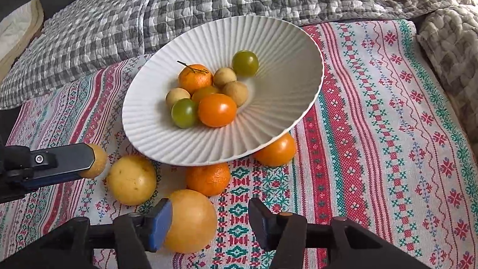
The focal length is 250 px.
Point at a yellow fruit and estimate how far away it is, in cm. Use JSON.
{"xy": [131, 180], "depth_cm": 21.0}
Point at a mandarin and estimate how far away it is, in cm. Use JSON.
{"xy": [208, 179], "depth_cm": 19.5}
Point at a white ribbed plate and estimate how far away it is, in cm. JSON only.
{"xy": [278, 40], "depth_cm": 24.8}
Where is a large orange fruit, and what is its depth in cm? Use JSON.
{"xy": [191, 226], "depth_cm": 16.6}
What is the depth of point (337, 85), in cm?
21.5
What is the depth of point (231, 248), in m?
0.182
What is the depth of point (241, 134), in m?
0.203
